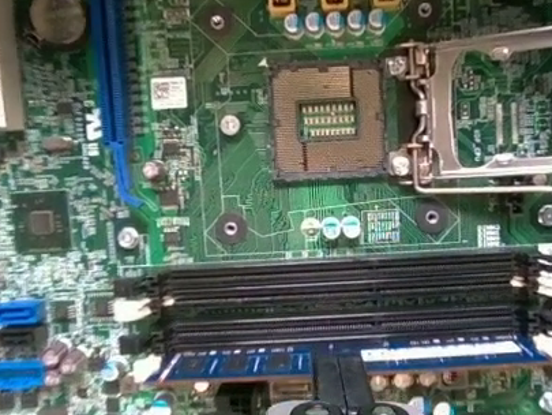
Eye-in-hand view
1. Find which of the ram at pixel <408, 355> and the point at <23, 396> lies farther from the camera.
A) the ram at pixel <408, 355>
B) the point at <23, 396>
B
2. Depth of the motherboard at pixel <256, 111> from the viewer?
A) 19.9 centimeters
B) 9.6 centimeters
A
3. How far does the point at <438, 232> lie from the point of view of this shot?
A) 33.1 centimeters
B) 55.5 centimeters
C) 93.2 centimeters
D) 19.7 centimeters
D
4. Camera distance of the point at <68, 251>?
A) 41.7 centimeters
B) 20.6 centimeters
C) 84.2 centimeters
B
5. What distance is the point at <524, 326> from the camera at?
A) 26.5 centimeters
B) 18.9 centimeters
B
6. What is the Euclidean distance between the motherboard at pixel <256, 111> and the point at <68, 251>?
A) 4.2 centimeters
B) 8.9 centimeters
B
7. Report the depth value at the point at <121, 171>.
A) 6.7 centimeters
B) 31.8 centimeters
C) 11.2 centimeters
D) 18.9 centimeters
D
8. What's the z-distance of the point at <296, 195> from the camera?
A) 80.5 centimeters
B) 20.0 centimeters
C) 161.5 centimeters
D) 40.1 centimeters
B
